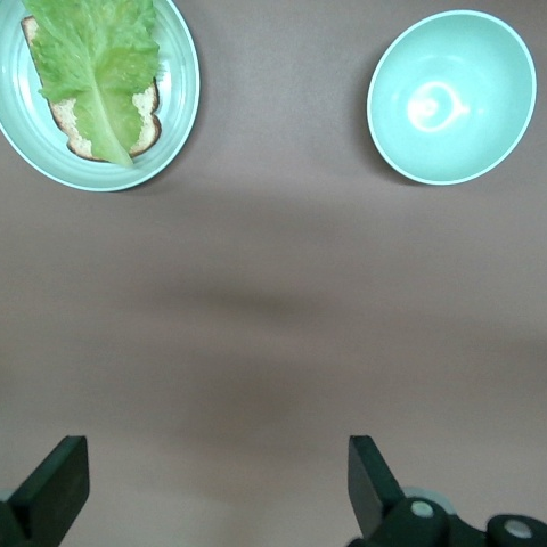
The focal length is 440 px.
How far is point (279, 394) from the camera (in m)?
0.508
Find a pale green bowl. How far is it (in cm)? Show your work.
Position in the image: (452, 91)
Edges: (395, 41), (508, 153)
Size in pixels = sqrt((508 - 395)**2 + (153 - 41)**2) = 159 px
True size ~ 13.3 cm
Depth = focal length * true size / size in pixels = 440 * 13.3 / 159 = 36.8 cm
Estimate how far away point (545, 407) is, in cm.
49.6
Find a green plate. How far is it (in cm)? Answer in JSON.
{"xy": [11, 84], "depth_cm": 41.2}
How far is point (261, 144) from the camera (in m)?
0.428
